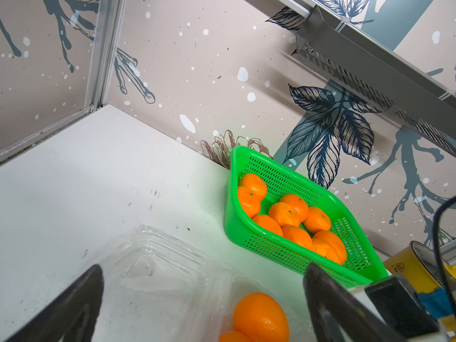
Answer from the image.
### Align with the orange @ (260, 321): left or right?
right

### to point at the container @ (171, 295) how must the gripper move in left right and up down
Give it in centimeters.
left by 4 and down by 22

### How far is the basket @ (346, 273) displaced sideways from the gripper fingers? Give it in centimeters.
right by 26

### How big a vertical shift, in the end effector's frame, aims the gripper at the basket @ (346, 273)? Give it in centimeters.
down by 26

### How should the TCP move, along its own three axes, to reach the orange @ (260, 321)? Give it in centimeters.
right by 8, down by 21 and forward by 8

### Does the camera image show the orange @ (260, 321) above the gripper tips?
no

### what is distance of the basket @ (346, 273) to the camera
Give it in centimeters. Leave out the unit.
37

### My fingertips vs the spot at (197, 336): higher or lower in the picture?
higher

